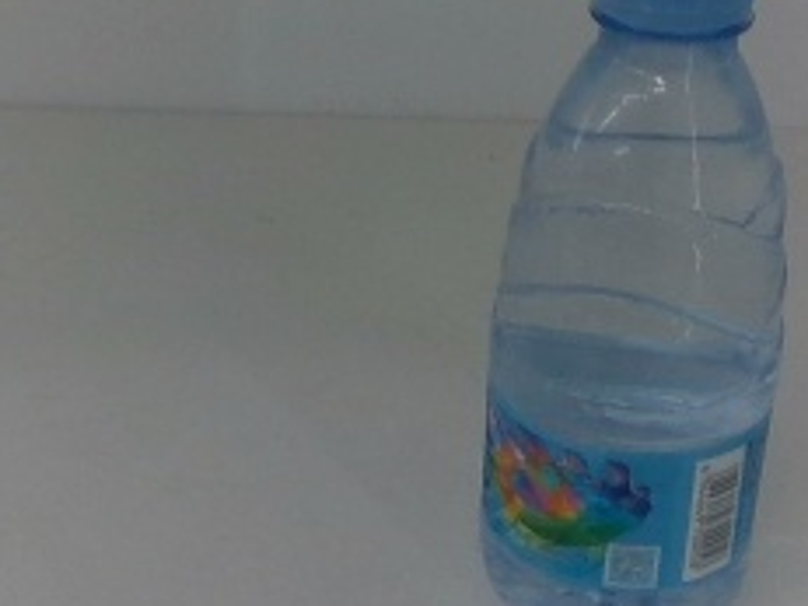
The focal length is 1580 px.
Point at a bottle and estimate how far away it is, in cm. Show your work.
Location: (641, 278)
Edge pixels: (503, 265), (780, 305)
Apparent size = sqrt((780 - 503)^2 + (305 - 265)^2) = 280 px
Physical size ≈ 6.0 cm
Depth = focal length * physical size / apparent size = 1580 * 6.0 / 280 = 33.9 cm
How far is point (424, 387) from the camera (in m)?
0.482
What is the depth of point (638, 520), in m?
0.350
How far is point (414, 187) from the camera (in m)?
0.604
